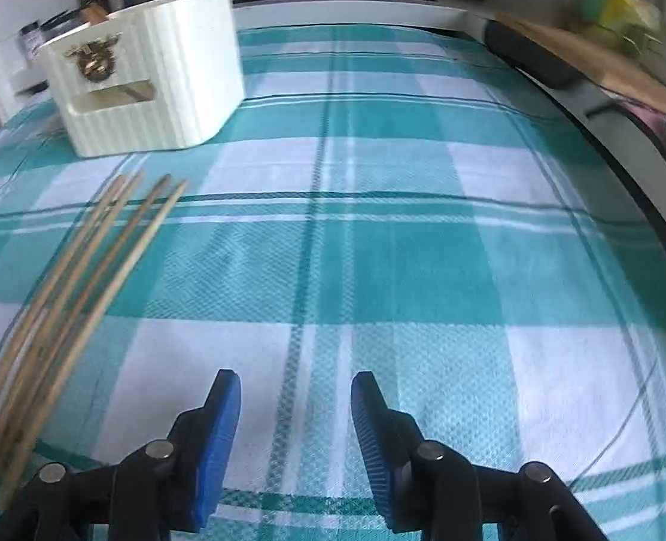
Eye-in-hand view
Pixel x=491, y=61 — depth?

I'd say 467 mm.

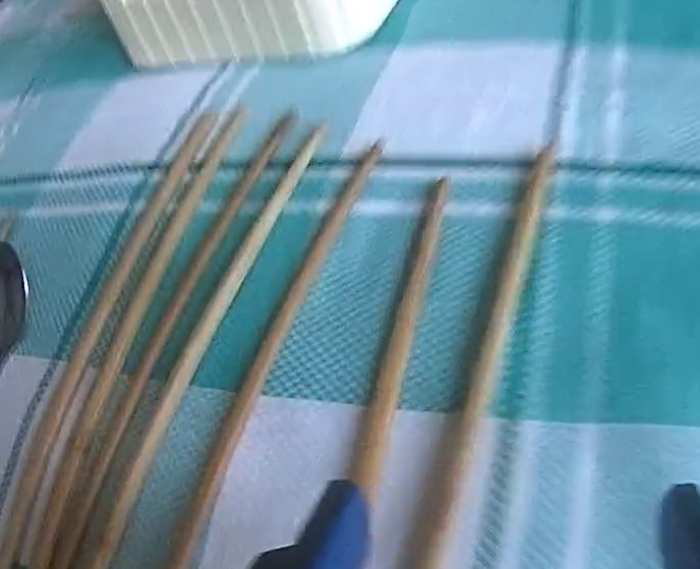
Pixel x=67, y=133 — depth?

I'd say 328 mm.

